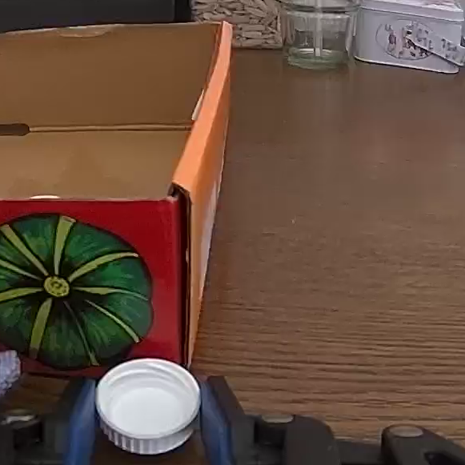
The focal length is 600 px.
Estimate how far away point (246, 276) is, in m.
0.243
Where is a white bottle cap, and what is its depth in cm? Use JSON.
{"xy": [148, 399], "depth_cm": 13.2}
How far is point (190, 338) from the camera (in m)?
0.181
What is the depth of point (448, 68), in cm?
48.7
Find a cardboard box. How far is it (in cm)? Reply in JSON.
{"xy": [46, 172], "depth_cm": 33.4}
